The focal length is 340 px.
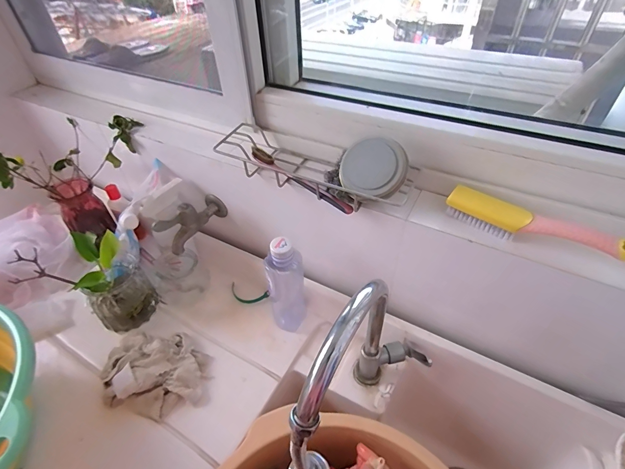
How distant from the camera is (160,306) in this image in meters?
0.630

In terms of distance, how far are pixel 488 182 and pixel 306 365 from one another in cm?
38.5

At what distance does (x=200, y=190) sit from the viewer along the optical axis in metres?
0.622

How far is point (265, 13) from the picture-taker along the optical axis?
1.529 feet

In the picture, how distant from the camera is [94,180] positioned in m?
0.662

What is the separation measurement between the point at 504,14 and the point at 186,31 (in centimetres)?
97.0

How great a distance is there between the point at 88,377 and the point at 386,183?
0.581m

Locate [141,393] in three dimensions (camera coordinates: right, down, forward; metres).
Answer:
(-0.248, 0.230, 0.493)

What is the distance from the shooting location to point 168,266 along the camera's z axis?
0.630 metres

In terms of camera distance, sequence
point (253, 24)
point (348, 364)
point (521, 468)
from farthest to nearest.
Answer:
point (521, 468) > point (348, 364) > point (253, 24)

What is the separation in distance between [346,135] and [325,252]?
248 mm

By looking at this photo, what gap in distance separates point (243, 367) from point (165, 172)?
0.401 meters

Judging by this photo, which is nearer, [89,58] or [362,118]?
[362,118]

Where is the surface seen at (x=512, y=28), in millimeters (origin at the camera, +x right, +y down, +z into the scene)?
(601, -619, 1021)

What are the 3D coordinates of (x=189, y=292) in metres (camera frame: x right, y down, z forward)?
(-0.232, 0.110, 0.642)

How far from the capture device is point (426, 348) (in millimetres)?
523

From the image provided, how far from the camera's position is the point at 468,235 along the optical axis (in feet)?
1.352

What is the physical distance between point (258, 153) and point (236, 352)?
1.064ft

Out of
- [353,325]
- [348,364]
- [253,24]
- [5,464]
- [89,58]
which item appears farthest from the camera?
[89,58]

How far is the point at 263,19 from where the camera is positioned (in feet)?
1.535

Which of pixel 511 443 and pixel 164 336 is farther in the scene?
pixel 511 443

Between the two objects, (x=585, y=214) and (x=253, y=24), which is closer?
(x=585, y=214)

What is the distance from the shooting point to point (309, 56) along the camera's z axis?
2.281 feet
